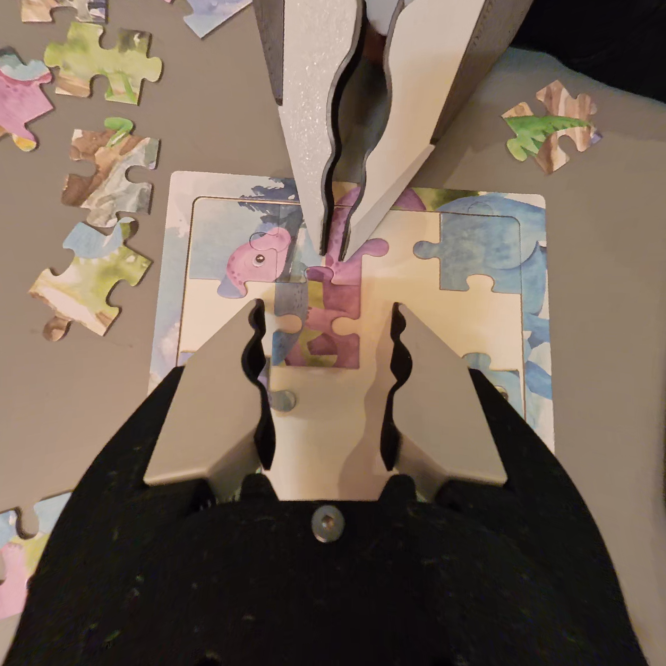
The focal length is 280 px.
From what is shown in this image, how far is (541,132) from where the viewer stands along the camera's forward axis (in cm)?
17.0

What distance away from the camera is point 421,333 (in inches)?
4.28

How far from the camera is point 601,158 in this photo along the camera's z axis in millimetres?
170

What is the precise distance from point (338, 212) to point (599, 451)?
195 millimetres

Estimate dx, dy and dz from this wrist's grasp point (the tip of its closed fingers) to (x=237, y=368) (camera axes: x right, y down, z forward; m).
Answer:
(-0.031, 0.026, -0.062)

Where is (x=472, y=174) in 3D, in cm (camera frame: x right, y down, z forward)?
(8.3, -9.4, 16.6)

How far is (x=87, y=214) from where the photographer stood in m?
0.154

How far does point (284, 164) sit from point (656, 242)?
0.225m

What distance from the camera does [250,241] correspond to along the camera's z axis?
156mm

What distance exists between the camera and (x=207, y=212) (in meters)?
0.156

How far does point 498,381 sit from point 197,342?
16.5cm

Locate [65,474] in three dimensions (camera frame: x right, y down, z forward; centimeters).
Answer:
(-13.4, 7.0, 14.0)

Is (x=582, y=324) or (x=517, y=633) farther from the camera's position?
(x=582, y=324)

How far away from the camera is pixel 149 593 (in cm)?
4.2

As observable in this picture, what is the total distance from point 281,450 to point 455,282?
0.132 meters

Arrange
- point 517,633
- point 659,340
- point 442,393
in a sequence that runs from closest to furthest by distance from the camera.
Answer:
point 517,633
point 442,393
point 659,340

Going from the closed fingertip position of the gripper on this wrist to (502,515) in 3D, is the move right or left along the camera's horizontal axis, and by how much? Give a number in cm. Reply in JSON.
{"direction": "right", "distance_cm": 3.3}

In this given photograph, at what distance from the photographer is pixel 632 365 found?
0.158 meters

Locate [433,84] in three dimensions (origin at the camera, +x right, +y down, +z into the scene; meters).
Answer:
(0.035, -0.087, 0.098)

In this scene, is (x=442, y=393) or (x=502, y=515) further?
(x=442, y=393)

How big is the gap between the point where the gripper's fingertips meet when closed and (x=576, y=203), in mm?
159

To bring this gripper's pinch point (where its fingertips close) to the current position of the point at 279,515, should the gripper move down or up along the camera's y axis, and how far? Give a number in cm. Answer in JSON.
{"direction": "down", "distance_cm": 4.8}

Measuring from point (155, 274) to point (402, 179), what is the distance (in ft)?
0.442

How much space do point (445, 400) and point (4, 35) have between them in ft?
1.004

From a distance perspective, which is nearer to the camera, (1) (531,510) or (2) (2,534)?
(1) (531,510)

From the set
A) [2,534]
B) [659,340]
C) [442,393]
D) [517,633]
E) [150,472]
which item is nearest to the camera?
[517,633]

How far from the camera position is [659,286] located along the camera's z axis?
164 mm
